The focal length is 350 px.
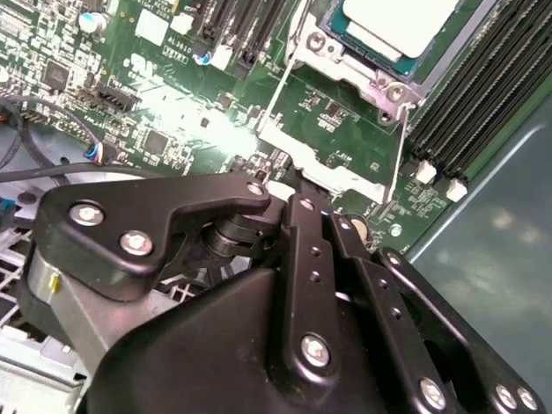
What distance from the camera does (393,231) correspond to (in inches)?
8.30

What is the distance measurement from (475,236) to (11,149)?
9.88 inches

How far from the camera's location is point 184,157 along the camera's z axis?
0.20 metres

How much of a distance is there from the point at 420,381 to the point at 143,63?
0.18 m

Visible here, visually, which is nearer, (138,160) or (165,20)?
(165,20)

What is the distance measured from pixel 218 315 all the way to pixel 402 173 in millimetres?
155

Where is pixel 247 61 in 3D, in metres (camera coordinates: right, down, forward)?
(-0.013, -0.066, 0.157)

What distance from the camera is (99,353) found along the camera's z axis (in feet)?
0.20

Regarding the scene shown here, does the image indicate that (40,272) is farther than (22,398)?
No

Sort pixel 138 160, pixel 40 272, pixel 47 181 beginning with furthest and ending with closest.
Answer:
pixel 47 181, pixel 138 160, pixel 40 272

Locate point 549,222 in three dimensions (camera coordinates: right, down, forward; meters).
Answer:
(0.115, 0.007, 0.145)

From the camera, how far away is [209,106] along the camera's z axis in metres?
0.18

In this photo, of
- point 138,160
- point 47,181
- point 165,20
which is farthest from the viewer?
point 47,181

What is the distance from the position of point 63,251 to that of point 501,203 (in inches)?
7.30

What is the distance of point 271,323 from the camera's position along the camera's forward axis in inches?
2.86

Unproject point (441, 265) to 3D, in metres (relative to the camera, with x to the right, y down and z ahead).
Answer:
(0.091, 0.032, 0.191)

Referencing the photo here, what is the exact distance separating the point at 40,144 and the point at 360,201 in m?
0.19

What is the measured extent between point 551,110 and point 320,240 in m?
0.15

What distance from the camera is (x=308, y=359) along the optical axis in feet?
0.20

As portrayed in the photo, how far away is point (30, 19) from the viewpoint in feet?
0.55

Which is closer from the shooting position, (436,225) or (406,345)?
(406,345)

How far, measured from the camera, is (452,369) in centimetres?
9.1

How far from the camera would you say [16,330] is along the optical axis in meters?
0.16
